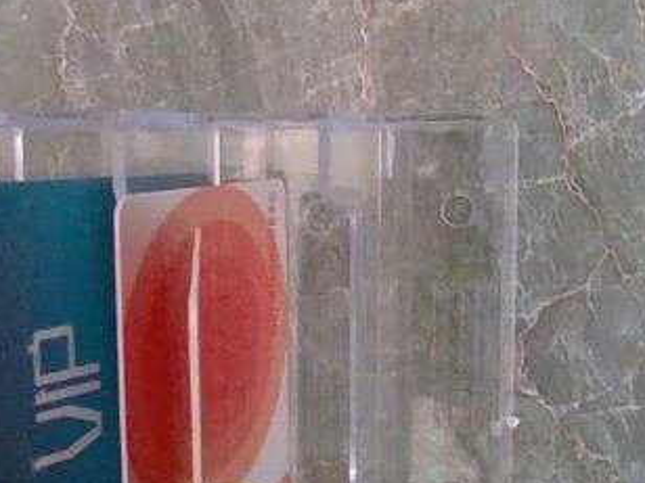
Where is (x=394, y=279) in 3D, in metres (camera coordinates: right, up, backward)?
(0.015, -0.008, -0.180)

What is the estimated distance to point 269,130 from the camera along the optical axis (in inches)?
7.07

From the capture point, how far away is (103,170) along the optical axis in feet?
0.611

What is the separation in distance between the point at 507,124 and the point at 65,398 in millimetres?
104

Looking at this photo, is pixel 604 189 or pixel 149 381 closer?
pixel 149 381

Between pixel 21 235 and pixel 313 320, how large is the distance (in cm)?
8.6

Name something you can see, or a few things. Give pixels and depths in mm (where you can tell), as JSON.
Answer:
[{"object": "edge-on card", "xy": [195, 394]}, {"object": "red-print card", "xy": [250, 352], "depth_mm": 143}]

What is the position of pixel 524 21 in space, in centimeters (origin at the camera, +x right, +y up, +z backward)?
(4.0, 4.4, -17.1)

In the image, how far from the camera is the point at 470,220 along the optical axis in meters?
0.176

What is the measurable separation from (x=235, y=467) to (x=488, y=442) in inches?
2.53

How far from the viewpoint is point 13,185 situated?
10.8 centimetres

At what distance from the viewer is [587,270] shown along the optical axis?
17.5 centimetres

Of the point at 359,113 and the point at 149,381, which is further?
the point at 359,113

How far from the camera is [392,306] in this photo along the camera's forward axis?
0.181 m

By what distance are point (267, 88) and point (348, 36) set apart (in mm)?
21

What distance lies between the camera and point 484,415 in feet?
0.593

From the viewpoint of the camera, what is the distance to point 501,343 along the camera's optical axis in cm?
17.8

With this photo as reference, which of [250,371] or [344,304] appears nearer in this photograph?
[250,371]
